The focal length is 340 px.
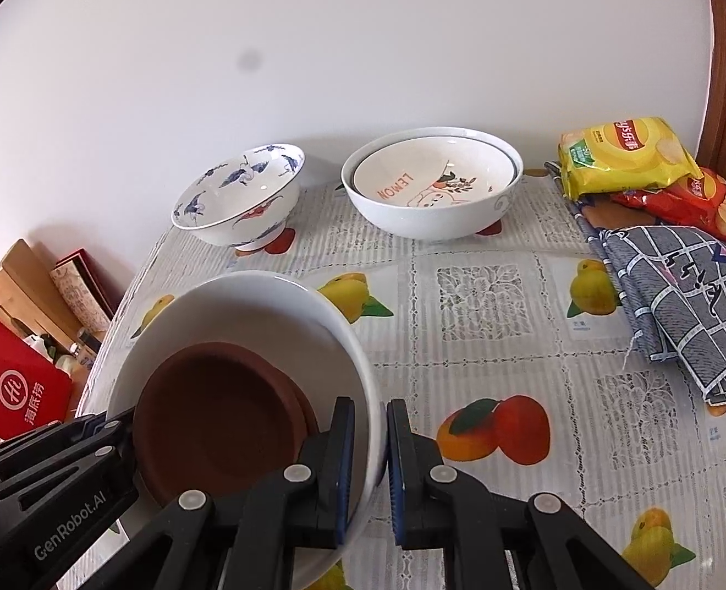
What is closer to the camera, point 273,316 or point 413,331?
point 273,316

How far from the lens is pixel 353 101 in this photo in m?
0.403

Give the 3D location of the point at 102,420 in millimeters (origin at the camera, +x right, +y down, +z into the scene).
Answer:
(-116, 52, 109)

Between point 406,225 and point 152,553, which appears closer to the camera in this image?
point 152,553

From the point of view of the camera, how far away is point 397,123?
16.63 inches

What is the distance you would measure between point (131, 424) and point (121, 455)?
25 mm

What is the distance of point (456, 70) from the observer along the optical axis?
0.358 meters

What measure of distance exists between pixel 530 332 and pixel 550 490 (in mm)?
130

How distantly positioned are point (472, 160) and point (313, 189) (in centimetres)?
23.1

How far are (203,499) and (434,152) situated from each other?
1.431ft

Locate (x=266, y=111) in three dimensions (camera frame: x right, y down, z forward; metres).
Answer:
(-0.135, -0.260, 0.414)

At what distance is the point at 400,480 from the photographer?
0.236 feet

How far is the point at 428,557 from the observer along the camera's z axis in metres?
0.167

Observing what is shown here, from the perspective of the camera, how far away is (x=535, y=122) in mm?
391

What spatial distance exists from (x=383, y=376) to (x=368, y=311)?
0.219 ft

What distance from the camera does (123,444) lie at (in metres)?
0.094

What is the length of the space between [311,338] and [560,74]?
1.567 ft

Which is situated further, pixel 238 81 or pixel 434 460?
pixel 238 81

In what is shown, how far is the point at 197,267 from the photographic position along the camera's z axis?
0.420 m

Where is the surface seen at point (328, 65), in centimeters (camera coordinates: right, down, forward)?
(-4.6, -29.9, 36.6)

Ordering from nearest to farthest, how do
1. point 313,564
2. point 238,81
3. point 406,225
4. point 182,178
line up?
point 313,564 < point 406,225 < point 238,81 < point 182,178

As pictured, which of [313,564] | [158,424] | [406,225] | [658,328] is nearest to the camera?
[313,564]

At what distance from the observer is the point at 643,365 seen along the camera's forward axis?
21.0 cm
